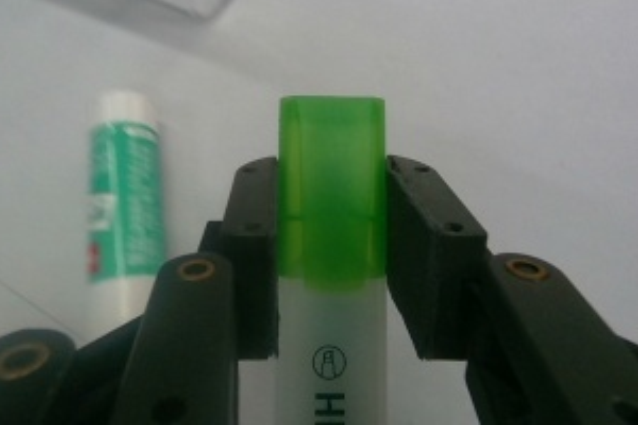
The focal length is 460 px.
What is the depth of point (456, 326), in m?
0.076
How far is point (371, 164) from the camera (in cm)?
9.4
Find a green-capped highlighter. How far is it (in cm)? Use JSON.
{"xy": [330, 383], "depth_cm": 9.1}
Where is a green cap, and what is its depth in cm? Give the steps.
Location: (330, 126)
Edge pixels: (331, 98), (331, 287)
Apparent size = 287 - 98 = 189 px
Physical size: about 3.8 cm
Distance from the camera = focal length * physical size / apparent size = 460 * 3.8 / 189 = 9.2 cm
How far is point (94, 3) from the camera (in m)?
0.225
